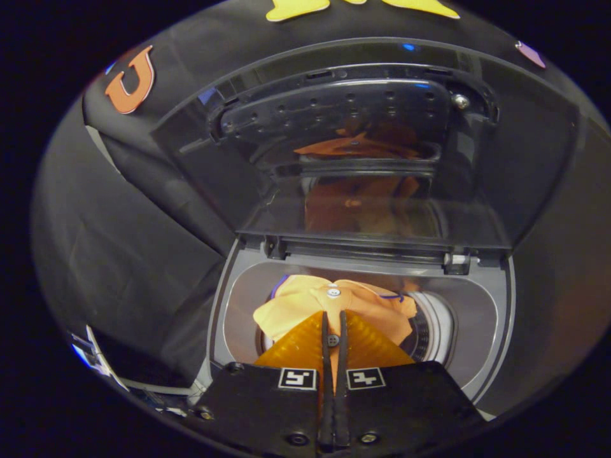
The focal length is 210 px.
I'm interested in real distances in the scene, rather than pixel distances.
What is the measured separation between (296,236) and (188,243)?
0.84 meters

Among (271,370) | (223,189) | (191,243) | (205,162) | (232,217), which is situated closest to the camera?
(271,370)

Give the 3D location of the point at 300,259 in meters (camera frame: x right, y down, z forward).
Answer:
(-0.006, 0.036, 0.206)

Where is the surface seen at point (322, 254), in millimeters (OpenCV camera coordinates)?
(16, 29, 202)

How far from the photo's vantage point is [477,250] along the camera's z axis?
141 mm

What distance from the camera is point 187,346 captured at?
80.1 cm

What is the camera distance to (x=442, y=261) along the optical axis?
5.97 inches

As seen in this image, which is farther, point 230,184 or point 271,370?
point 230,184

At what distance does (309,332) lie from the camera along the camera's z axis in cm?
10.6

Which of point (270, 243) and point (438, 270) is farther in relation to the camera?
point (270, 243)

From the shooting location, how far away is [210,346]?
0.617ft

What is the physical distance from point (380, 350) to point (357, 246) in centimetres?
12.0

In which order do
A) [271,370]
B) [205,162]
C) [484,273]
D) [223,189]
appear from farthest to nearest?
[223,189]
[205,162]
[484,273]
[271,370]

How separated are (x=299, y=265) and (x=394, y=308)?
10.2cm

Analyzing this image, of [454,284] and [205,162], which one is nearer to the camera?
[454,284]

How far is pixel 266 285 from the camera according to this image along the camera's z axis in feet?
0.73

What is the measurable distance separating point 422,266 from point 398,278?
0.03 m

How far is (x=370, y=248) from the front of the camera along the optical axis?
0.18 m

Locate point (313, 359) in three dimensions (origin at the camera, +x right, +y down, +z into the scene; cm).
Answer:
(0.1, 7.2, 7.9)

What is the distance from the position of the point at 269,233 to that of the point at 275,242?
24 mm

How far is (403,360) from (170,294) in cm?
103.7

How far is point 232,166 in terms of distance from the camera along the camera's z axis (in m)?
0.17

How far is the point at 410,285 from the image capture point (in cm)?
16.6
